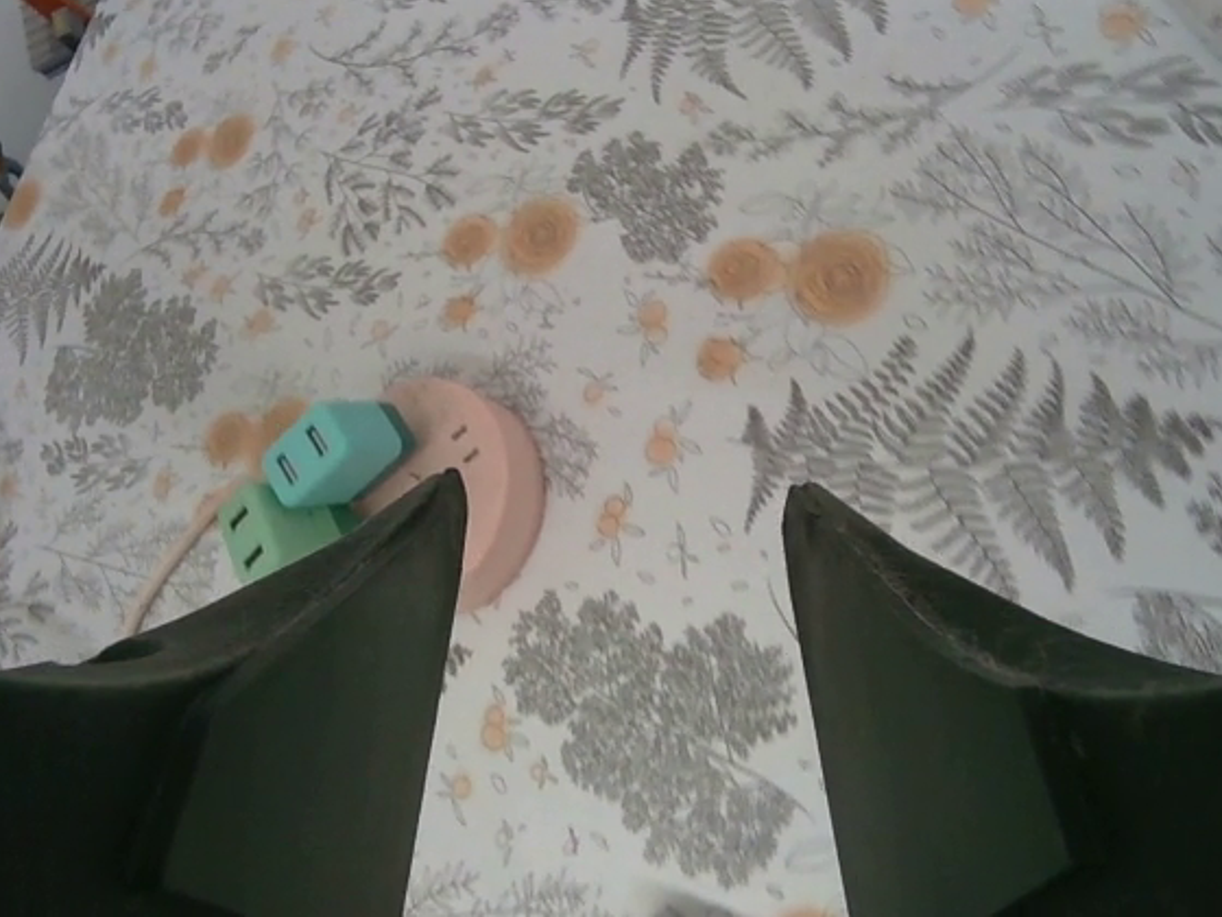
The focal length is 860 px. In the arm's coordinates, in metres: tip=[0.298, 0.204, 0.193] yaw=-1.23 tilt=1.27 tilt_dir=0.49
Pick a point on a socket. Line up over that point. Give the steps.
Socket: pixel (487, 492)
Going straight down, the gripper lands at: (854, 610)
Error right in the image ≈ -0.135 m
Error up in the image ≈ 0.049 m
Image right, in the arm's axes = (cos(yaw), sin(yaw)) = (cos(-1.23), sin(-1.23)) = (0.334, -0.942)
Image up, in the arm's axes = (-sin(yaw), cos(yaw)) = (0.942, 0.334)
Move = error right · image right + error up · image up = -0.135 · (0.334, -0.942) + 0.049 · (0.942, 0.334) = (0.001, 0.144) m
Target = tip + move = (0.298, 0.204) + (0.001, 0.144) = (0.299, 0.348) m
Distance to move = √(0.001² + 0.144²) = 0.144 m
Lined up already (within 0.02 m)? 0.144 ≥ 0.02, so no
